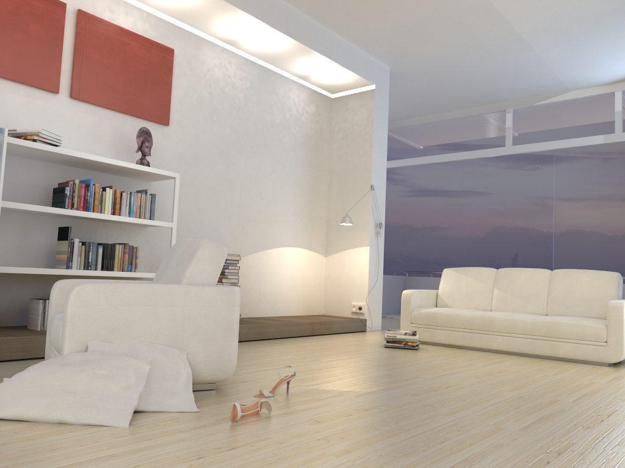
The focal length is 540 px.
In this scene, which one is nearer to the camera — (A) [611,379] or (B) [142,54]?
(A) [611,379]

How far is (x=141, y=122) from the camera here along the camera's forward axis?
5225mm

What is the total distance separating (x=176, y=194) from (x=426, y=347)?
288cm

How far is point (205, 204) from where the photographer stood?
5818 millimetres

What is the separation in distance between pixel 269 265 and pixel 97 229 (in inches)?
88.4

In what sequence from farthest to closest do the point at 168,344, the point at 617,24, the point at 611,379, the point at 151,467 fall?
the point at 617,24 → the point at 611,379 → the point at 168,344 → the point at 151,467

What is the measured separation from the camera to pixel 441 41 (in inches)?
259

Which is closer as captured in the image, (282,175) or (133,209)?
(133,209)

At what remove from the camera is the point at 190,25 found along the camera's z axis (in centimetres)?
569

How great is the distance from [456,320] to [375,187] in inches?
89.4

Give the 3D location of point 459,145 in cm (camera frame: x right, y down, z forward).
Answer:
(380, -228, 1401)

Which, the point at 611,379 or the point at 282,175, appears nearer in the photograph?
the point at 611,379

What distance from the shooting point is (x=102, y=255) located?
14.7ft

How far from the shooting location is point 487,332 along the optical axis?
209 inches

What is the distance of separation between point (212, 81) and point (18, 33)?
203 cm

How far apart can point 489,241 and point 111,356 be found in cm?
1214

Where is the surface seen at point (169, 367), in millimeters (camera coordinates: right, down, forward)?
(-707, 665, 2687)

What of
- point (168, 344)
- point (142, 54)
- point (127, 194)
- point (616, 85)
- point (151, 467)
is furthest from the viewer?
point (616, 85)

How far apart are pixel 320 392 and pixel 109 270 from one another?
2.34 m

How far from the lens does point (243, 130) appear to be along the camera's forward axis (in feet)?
20.5

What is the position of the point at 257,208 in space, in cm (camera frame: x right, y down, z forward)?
(-65, -31, 641)

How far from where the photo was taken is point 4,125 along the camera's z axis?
4.27m

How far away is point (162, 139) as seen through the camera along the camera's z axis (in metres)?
5.41
